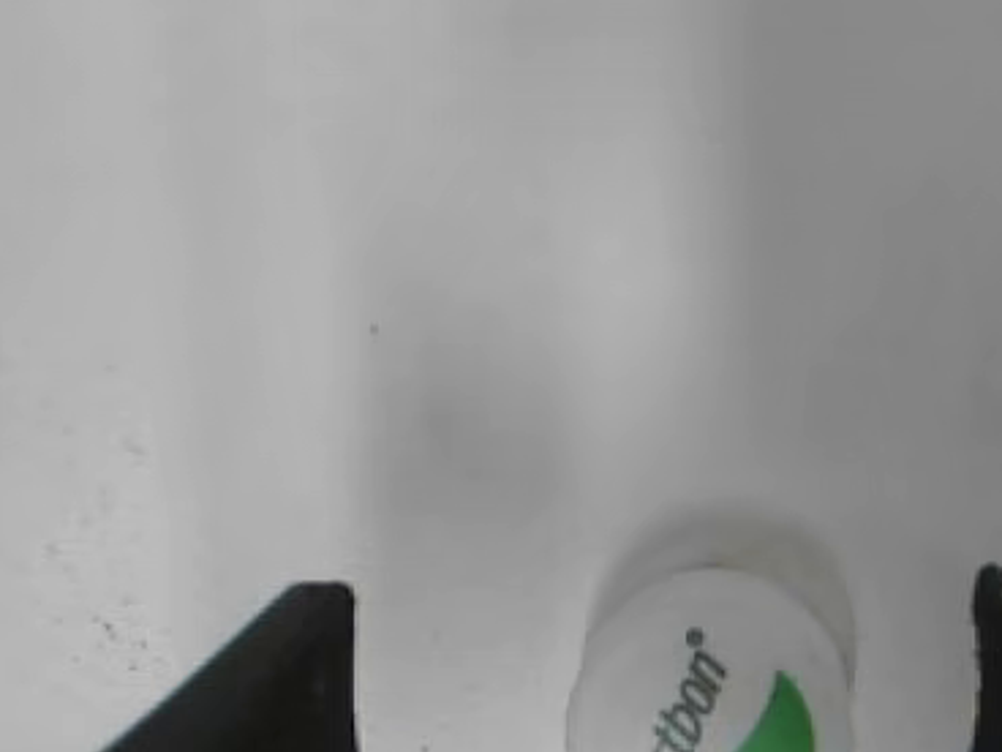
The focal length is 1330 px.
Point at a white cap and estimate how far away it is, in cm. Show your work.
Position in the image: (712, 739)
Opposite edges: (567, 723), (848, 723)
Apparent size = 848 - 567 = 281 px
True size: about 2.9 cm
Depth = focal length * true size / apparent size = 1330 * 2.9 / 281 = 13.7 cm
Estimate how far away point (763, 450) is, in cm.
14.5
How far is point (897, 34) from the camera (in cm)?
13.7
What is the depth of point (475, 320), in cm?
14.5
